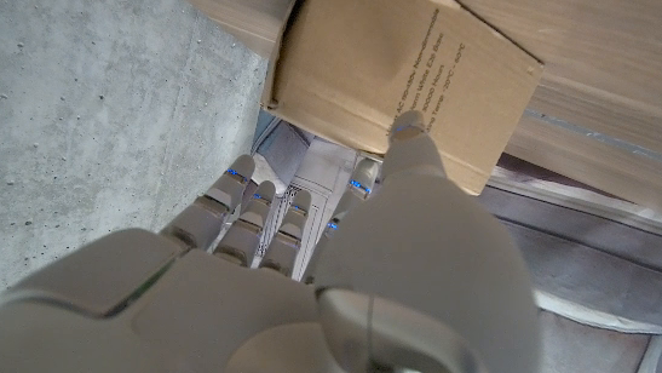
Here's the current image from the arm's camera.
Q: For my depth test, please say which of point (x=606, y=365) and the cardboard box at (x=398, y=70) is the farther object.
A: point (x=606, y=365)
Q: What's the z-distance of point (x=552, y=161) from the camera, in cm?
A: 42.0
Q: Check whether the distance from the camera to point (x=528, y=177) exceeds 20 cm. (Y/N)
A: Y.
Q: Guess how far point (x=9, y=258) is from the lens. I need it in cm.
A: 28.8
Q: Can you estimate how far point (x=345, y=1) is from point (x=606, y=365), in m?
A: 0.696
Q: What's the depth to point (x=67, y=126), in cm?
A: 29.9
